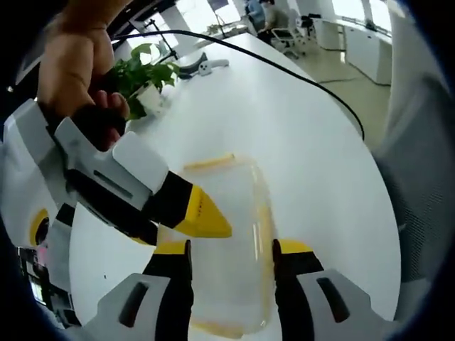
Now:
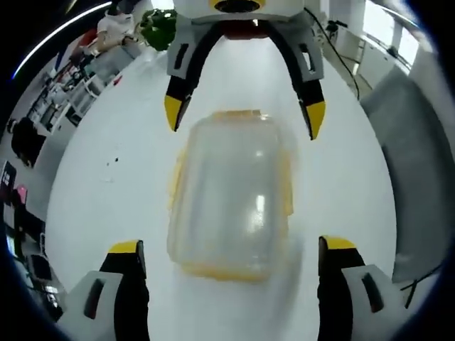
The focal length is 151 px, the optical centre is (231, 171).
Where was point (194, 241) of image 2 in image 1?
out of view
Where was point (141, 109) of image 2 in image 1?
hidden
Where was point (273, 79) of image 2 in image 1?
[227, 168]
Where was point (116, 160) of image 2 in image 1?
[105, 277]
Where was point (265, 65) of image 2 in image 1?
[219, 132]
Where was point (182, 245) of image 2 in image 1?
out of view
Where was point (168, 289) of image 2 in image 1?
out of view
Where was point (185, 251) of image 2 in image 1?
out of view
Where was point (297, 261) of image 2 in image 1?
out of view
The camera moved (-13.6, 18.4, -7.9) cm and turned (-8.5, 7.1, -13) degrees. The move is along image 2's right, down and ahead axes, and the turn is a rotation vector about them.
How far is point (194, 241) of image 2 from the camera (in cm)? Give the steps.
Same point in image 1: out of view, so can't triangulate
Depth: about 18.8 cm
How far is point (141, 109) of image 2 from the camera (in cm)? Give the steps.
Same point in image 1: hidden, so can't triangulate
Depth: about 34.8 cm
